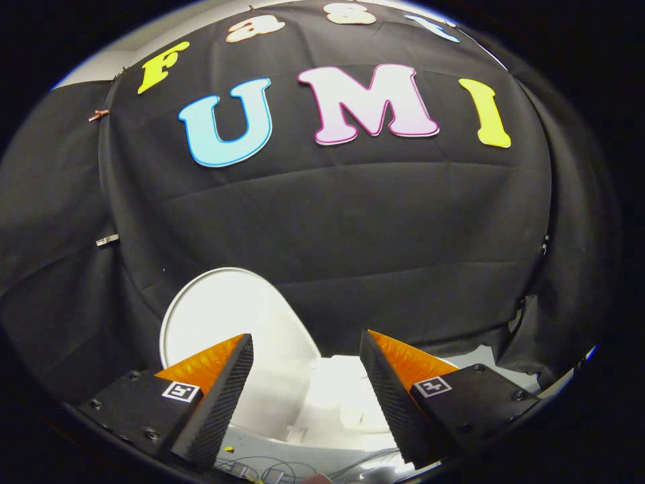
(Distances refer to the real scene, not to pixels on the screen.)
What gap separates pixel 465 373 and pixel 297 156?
627 mm

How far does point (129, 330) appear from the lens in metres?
0.698

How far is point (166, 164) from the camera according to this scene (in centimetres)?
59.3

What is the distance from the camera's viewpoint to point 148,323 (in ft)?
2.557

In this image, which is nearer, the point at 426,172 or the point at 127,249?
the point at 426,172

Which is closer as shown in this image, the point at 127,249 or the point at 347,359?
the point at 347,359

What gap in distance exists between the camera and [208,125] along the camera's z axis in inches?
21.13

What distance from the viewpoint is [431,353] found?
0.827 meters

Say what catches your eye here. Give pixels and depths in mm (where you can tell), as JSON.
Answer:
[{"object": "black cloth wall", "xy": [342, 228], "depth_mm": 645}, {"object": "white toilet lid", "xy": [234, 329]}]

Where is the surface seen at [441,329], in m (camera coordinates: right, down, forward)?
(0.516, 0.413, 0.771)

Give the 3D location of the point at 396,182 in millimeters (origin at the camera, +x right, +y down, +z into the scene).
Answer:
(209, -193, 579)

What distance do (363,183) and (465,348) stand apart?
1.042 metres

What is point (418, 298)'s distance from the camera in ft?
2.353

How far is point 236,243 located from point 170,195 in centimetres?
32.8

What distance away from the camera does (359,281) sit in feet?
2.315

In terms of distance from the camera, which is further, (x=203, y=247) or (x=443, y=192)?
(x=203, y=247)

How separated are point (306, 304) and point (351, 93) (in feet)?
2.609

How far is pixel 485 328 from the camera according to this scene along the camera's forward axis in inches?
30.16
